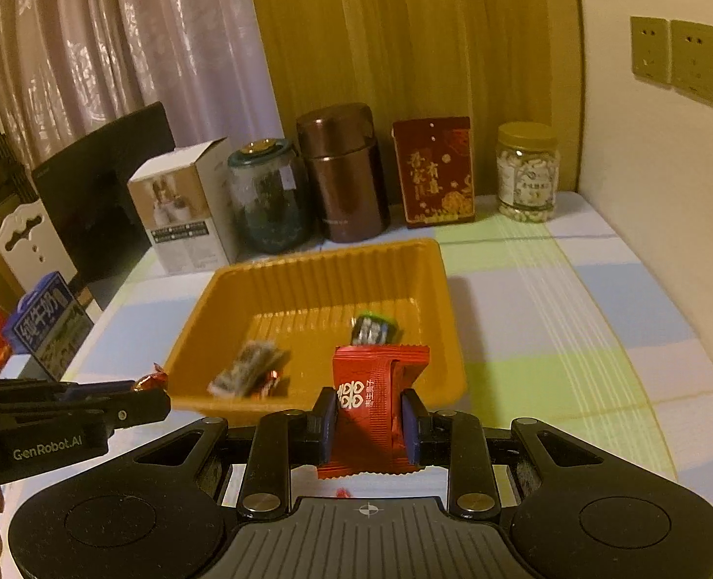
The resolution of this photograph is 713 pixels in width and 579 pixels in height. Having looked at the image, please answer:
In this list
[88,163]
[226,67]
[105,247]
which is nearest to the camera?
[88,163]

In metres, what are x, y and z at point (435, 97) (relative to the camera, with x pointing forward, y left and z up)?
(0.501, -0.119, 0.299)

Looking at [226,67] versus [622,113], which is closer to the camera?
[622,113]

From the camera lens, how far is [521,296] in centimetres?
39.3

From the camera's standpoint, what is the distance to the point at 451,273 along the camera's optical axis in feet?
1.465

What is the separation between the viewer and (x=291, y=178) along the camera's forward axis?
0.505 m

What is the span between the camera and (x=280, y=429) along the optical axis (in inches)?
3.34

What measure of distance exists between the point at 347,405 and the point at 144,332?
451 millimetres

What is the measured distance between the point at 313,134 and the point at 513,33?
351 millimetres

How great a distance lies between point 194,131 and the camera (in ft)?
4.372

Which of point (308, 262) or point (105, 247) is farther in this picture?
point (105, 247)

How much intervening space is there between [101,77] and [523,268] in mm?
1749

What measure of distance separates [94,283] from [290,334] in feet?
2.625

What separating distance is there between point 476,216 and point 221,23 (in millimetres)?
1264

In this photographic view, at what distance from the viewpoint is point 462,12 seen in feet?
1.346

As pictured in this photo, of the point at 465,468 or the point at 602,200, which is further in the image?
the point at 602,200

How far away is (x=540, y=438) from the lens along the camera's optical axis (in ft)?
0.249

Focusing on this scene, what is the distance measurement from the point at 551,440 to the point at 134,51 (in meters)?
1.731

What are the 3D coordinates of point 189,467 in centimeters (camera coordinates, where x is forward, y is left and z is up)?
(6.3, 3.4, -3.6)

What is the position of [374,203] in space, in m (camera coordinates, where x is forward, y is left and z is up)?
(0.525, -0.025, 0.126)

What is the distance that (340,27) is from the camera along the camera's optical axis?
0.439 meters

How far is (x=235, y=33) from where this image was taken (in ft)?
3.561

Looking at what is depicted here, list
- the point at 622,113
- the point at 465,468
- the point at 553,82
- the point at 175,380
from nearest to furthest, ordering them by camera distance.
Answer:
the point at 465,468 → the point at 175,380 → the point at 622,113 → the point at 553,82
